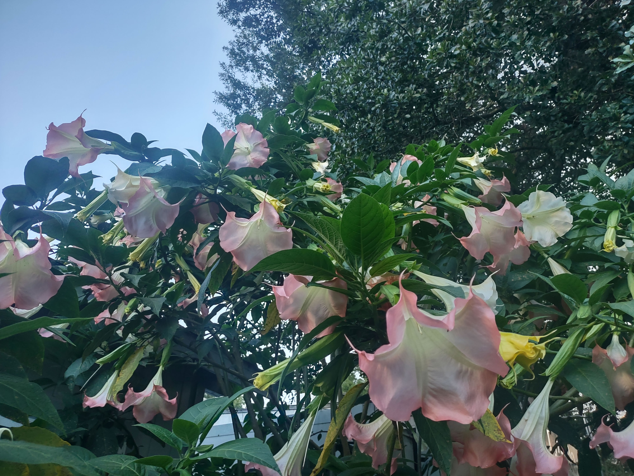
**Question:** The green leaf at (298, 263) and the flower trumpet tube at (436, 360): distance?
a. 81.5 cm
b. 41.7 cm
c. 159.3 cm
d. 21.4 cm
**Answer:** d.

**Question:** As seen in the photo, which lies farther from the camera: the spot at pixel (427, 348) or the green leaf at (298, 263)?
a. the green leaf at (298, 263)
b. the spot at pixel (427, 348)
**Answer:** a.

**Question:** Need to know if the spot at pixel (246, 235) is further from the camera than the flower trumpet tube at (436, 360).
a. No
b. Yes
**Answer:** b.

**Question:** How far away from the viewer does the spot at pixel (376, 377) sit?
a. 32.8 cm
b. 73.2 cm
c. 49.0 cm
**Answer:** c.

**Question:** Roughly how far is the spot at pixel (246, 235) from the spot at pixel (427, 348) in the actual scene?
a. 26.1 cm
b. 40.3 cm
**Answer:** b.

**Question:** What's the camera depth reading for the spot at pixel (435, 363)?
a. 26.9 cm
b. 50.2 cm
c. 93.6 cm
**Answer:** b.

